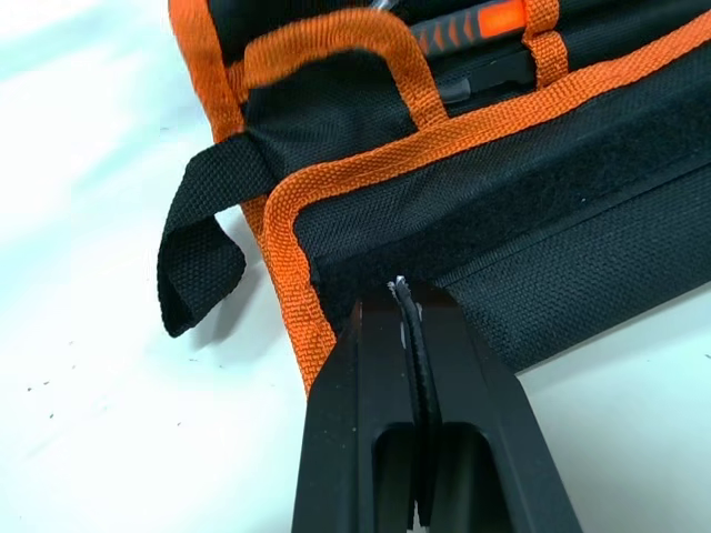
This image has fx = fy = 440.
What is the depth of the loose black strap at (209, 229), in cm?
11.3
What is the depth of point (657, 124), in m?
0.10
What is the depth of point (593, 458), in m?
0.09
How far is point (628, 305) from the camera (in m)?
0.10
